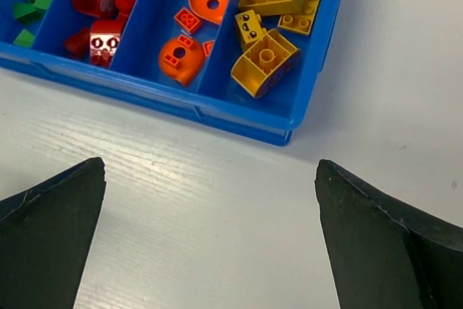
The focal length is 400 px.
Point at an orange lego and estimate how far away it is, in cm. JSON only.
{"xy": [181, 56], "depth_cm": 40.5}
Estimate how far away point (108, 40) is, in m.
0.384
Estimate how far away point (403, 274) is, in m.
0.077
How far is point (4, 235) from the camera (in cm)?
8.5
